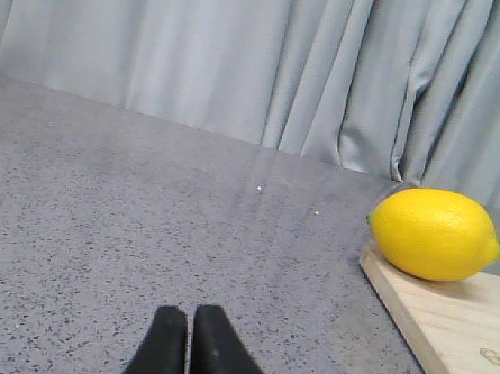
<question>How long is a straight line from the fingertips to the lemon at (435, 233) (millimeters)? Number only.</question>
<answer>314</answer>
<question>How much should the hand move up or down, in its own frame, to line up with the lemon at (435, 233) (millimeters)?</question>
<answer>down by 91</answer>
